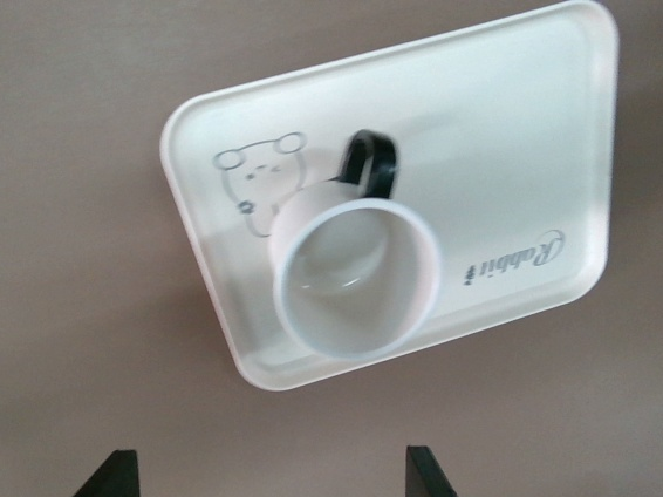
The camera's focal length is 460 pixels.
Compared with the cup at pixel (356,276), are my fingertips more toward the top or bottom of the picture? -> bottom
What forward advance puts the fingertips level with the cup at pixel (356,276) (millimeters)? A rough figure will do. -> 181 millimeters
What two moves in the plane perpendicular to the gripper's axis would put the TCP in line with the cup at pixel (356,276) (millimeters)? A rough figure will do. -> 49 millimeters right; 54 millimeters up
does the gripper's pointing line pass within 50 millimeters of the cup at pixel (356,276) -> no
